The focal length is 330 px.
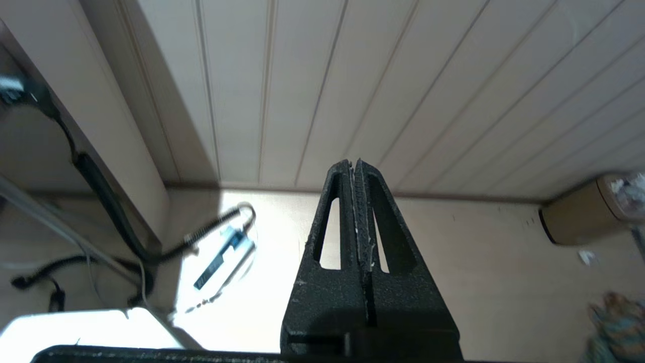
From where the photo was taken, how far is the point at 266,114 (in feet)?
2.579

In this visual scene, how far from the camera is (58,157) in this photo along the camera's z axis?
0.849 metres

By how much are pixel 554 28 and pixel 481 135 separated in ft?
1.051

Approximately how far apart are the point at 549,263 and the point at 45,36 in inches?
59.76

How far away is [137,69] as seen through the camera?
0.660 metres

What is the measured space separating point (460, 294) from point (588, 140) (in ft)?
1.982

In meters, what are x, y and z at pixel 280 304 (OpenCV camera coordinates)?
(-0.129, 0.371, 0.986)

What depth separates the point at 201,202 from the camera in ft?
3.566

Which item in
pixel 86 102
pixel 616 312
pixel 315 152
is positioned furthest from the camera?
pixel 616 312

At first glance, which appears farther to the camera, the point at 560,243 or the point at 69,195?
the point at 560,243

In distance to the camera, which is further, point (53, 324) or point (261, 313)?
point (261, 313)

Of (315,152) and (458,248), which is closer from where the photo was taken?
(315,152)

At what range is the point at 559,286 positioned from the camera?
1169 mm

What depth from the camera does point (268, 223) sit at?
109.0 centimetres

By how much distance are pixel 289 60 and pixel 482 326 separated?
1.024m

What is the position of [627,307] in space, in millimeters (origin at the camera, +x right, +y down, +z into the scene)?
(1103, 451, 1162)

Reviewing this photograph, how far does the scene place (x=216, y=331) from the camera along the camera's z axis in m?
0.921

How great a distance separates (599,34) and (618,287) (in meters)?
1.083

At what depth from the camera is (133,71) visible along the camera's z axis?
66.5 cm

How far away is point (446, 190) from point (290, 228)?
0.568 m

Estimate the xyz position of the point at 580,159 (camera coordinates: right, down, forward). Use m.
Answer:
(0.800, -0.072, 0.996)

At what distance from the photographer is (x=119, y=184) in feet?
2.175

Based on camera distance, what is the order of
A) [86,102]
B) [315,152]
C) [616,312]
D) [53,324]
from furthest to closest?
[616,312] > [315,152] > [53,324] > [86,102]
